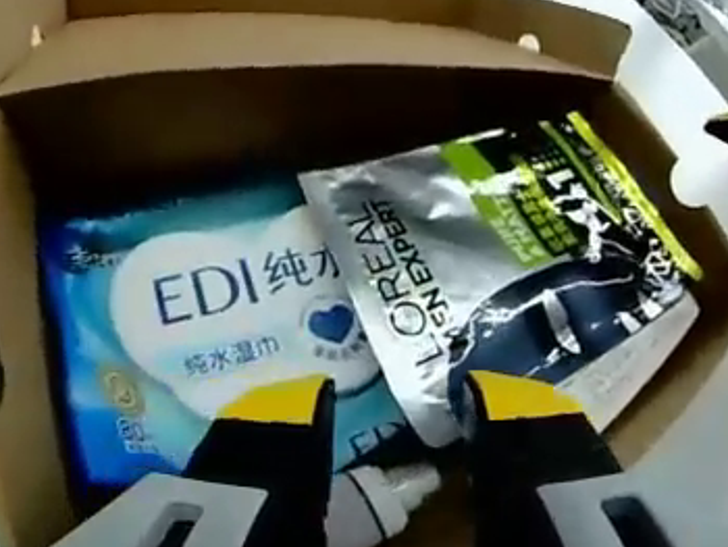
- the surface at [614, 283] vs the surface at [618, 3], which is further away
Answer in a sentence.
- The surface at [618, 3], it's more distant.
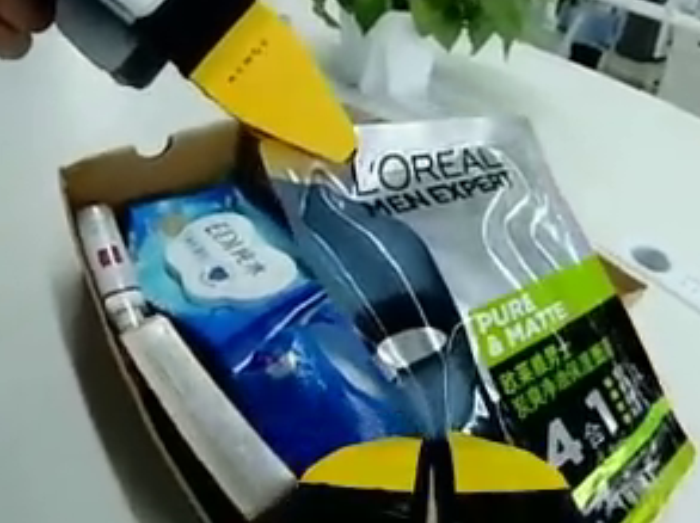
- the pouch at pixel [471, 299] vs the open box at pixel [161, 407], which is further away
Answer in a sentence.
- The open box, it's more distant.
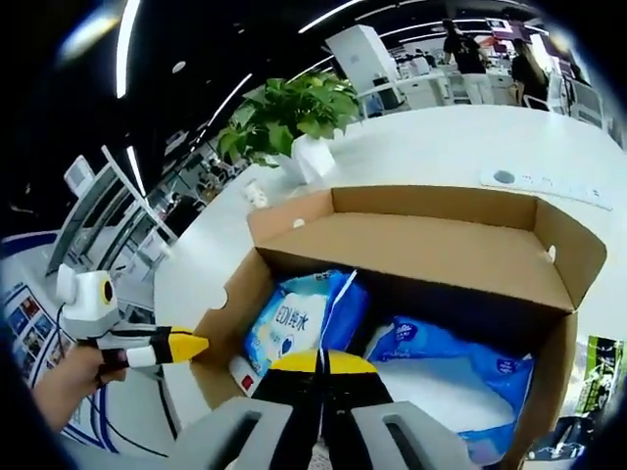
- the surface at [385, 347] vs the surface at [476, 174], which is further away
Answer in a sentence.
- The surface at [476, 174], it's more distant.
